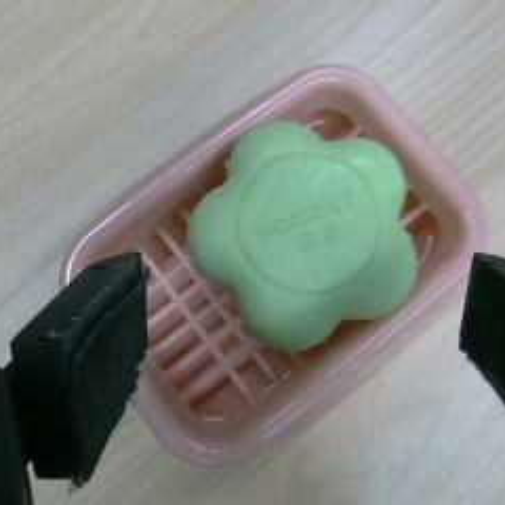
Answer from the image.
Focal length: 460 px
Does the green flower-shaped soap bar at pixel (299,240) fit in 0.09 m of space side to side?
Yes
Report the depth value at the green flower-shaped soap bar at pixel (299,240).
12.1 cm
